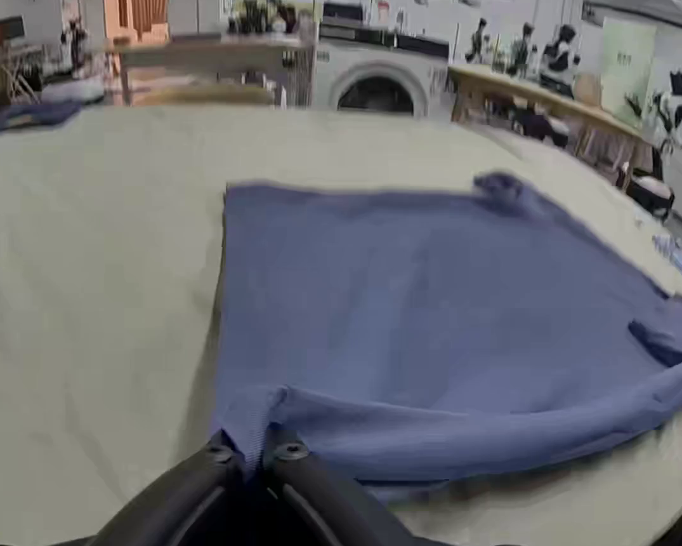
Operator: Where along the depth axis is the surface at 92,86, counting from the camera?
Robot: Around 2750 mm
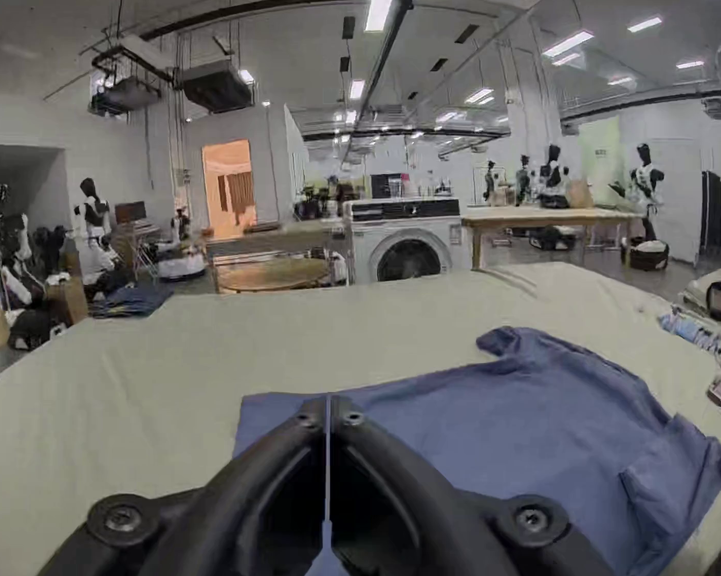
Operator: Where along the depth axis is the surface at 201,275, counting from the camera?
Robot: Around 3639 mm
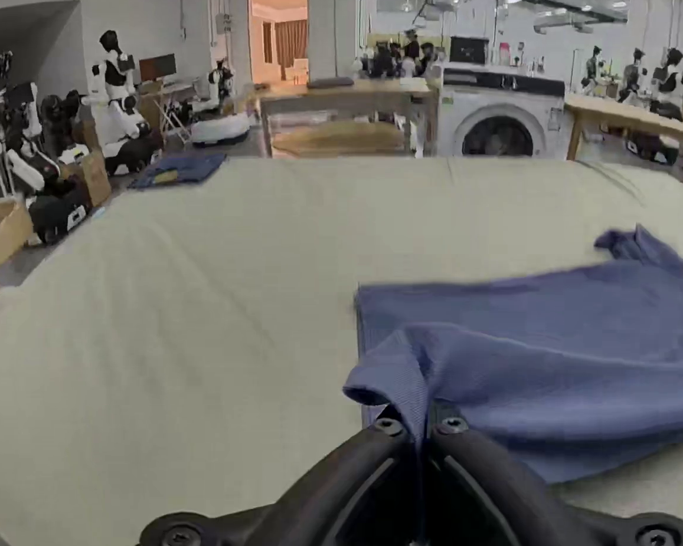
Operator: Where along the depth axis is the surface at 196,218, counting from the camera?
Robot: Around 690 mm
